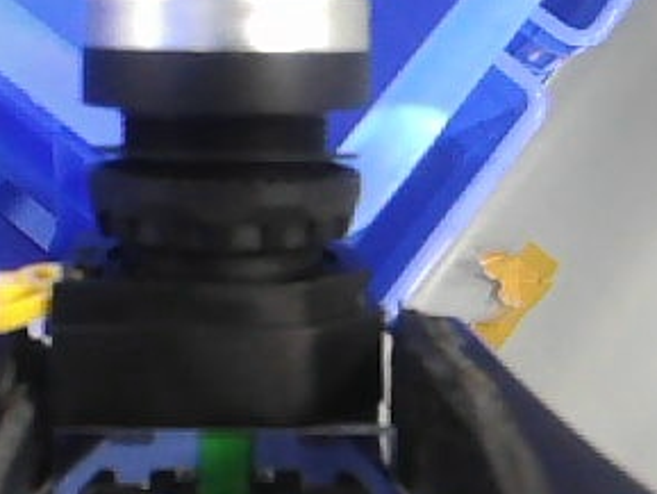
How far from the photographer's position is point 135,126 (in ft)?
0.365

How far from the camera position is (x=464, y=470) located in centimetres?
9.0

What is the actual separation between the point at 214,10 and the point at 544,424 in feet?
0.150

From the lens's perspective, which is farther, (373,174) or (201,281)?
(373,174)

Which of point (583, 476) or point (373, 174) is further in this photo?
point (373, 174)

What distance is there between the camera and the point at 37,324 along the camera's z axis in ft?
0.359

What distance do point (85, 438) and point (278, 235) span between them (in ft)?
0.085

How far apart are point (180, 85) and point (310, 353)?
2.8 centimetres

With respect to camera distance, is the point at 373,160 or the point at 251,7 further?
the point at 373,160

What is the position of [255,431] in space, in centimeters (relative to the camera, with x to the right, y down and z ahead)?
(-0.7, 1.7, 10.5)

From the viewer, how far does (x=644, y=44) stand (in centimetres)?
128.9

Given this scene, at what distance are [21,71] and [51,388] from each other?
12.5 centimetres

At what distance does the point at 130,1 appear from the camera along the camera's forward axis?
104mm

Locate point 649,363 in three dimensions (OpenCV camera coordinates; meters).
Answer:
(0.323, 0.115, 1.201)

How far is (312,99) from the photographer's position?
107 mm

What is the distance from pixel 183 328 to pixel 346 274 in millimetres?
17

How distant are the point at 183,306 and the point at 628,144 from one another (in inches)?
47.53

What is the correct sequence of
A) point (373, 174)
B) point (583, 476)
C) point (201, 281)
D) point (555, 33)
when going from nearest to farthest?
point (583, 476) < point (201, 281) < point (373, 174) < point (555, 33)

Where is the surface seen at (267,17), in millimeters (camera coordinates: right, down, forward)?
(-6, -21, 102)

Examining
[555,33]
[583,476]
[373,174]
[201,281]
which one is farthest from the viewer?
[555,33]

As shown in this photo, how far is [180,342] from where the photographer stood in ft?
0.339

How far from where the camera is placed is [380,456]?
109 millimetres

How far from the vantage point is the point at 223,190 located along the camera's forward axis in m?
0.104
